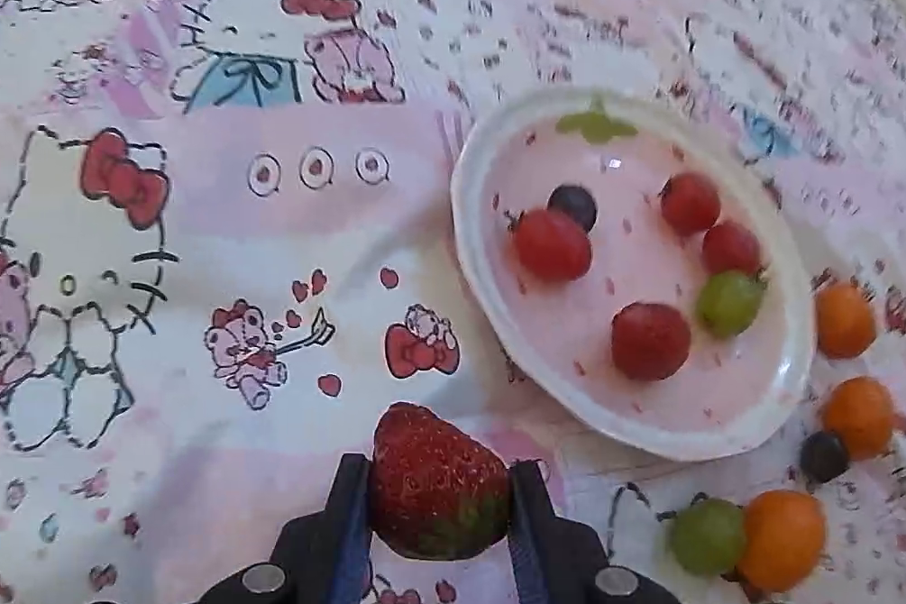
> Which direction in the image, down or up, should the pink cartoon-cat cloth @ 92,225 be moved toward the red strawberry @ 436,484?
down
> From the camera's view, does the red strawberry @ 436,484 sit to the right or to the left of the green grape @ 729,302?
left
> Given a 0.04 m finger opening, is the red strawberry @ 436,484 narrow enough?
yes
> So in this shot, is the white plate @ 475,261 right or left of the green grape @ 729,302?
left
